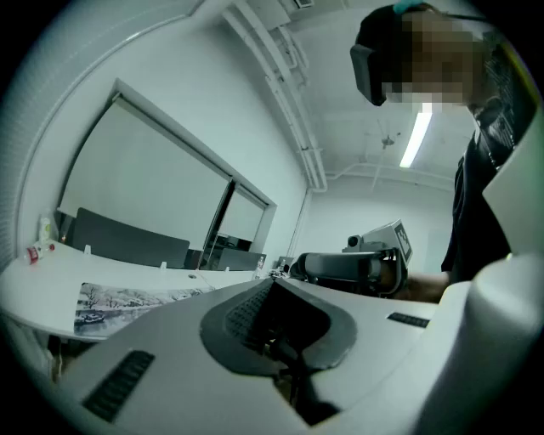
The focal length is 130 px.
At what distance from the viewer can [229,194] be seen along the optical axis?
1452 millimetres

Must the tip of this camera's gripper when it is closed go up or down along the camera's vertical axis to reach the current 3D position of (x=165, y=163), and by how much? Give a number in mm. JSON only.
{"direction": "up", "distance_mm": 463}

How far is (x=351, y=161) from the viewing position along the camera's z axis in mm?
2524

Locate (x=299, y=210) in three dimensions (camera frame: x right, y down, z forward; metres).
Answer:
(0.611, -0.147, 2.787)

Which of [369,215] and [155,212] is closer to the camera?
[155,212]

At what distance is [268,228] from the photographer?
6.262 feet

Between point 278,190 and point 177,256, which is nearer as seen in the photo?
point 177,256

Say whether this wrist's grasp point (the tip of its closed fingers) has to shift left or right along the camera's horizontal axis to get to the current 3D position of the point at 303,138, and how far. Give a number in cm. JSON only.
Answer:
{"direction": "right", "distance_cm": 46.3}

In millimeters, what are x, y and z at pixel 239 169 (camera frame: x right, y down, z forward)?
(-328, -478, 1228)

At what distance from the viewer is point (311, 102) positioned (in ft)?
5.230

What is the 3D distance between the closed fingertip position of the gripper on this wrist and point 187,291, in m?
0.843

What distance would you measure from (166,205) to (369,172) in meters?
3.653

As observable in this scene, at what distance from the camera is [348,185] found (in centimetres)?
276.9

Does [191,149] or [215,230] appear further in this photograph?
[215,230]

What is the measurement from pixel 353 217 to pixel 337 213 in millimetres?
347

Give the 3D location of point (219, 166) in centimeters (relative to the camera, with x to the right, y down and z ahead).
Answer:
(-52.8, -50.7, 120.0)

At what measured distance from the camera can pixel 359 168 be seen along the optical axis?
258.8 cm

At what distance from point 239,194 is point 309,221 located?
1.925 meters

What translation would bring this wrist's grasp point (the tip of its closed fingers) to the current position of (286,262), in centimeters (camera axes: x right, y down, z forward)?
(25.7, 75.2, 208.8)

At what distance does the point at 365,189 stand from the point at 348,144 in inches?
43.21

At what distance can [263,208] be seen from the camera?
199.7 centimetres

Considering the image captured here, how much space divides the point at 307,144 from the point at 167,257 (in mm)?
2250

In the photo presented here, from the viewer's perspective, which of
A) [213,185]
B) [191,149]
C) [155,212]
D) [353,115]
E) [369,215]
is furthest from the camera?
[369,215]

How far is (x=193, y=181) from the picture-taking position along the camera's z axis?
1.004m

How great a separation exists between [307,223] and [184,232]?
8.186 ft

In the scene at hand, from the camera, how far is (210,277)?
968mm

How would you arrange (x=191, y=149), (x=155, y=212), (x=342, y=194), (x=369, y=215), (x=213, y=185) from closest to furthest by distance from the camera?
(x=155, y=212) → (x=191, y=149) → (x=213, y=185) → (x=369, y=215) → (x=342, y=194)
